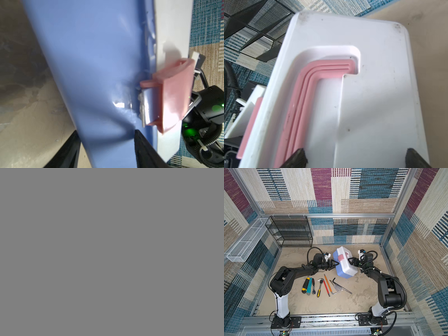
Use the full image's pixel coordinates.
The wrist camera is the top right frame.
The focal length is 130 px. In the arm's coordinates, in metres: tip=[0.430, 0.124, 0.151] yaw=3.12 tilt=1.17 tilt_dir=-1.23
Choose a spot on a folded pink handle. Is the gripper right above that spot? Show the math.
Folded pink handle: at (299, 98)
Where the gripper would land: (353, 158)
Error right in the image: about -0.036 m
Error up in the image: about 0.043 m
Image right, in the arm's axes = (cos(yaw), sin(yaw)) = (cos(3.12), sin(3.12)) = (-1.000, 0.022)
Image up, in the arm's axes = (-sin(yaw), cos(yaw)) = (-0.022, -1.000)
Move = error right * image right + error up * image up = -0.036 * (-1.000, 0.022) + 0.043 * (-0.022, -1.000) = (0.035, -0.044) m
Goal = tip + move = (0.430, 0.124) + (0.035, -0.044) = (0.465, 0.080) m
Distance to move = sqrt(0.035^2 + (-0.044)^2) = 0.056 m
Lined up (within 0.02 m)? 0.056 >= 0.02, so no
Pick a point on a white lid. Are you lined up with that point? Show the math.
White lid: at (376, 88)
Where the gripper would land: (353, 158)
Error right in the image: about 0.022 m
Error up in the image: about 0.046 m
Image right, in the arm's axes = (cos(yaw), sin(yaw)) = (cos(3.12), sin(3.12)) = (-1.000, 0.022)
Image up, in the arm's axes = (-sin(yaw), cos(yaw)) = (-0.022, -1.000)
Move = error right * image right + error up * image up = 0.022 * (-1.000, 0.022) + 0.046 * (-0.022, -1.000) = (-0.023, -0.046) m
Goal = tip + move = (0.430, 0.124) + (-0.023, -0.046) = (0.407, 0.078) m
Distance to move = sqrt((-0.023)^2 + (-0.046)^2) = 0.051 m
Lined up (within 0.02 m)? 0.051 >= 0.02, so no
